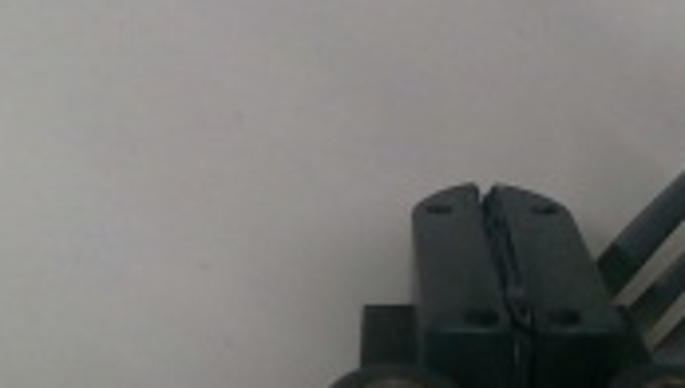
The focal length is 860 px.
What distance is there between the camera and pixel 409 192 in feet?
0.386

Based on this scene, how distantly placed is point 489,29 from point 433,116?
0.050 ft

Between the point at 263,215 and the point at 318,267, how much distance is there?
10mm

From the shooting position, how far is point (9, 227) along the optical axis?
0.387 feet

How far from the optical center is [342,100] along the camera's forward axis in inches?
4.74

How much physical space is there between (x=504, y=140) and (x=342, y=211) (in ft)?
0.081

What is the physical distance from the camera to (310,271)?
11.6 centimetres

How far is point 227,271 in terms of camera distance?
0.116 metres

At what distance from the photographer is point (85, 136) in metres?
0.120

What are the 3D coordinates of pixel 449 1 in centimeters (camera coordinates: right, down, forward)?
(1.5, -2.7, 12.3)

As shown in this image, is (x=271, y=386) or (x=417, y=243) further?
(x=271, y=386)

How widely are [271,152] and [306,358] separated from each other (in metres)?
0.028

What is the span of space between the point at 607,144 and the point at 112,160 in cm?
6.8

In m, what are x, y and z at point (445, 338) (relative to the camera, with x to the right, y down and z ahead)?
(0.009, 0.013, 0.074)

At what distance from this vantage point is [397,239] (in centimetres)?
11.6

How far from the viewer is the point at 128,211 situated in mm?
118

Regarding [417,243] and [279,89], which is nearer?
[417,243]

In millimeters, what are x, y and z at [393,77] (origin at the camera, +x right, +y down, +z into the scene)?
(7, -16, 121)

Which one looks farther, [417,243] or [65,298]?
[65,298]

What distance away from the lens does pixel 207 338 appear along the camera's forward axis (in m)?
0.114

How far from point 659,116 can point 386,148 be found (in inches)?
1.53
